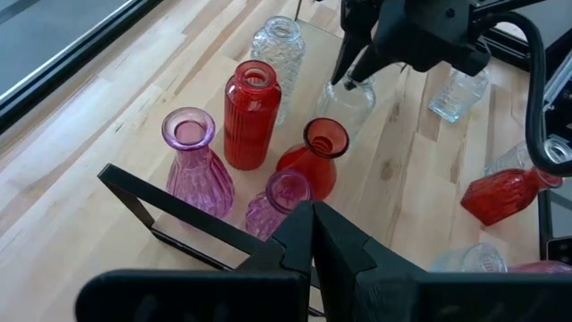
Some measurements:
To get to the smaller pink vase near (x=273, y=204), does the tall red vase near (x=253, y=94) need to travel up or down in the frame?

Down.

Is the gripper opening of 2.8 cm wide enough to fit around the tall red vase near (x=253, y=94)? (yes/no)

No.

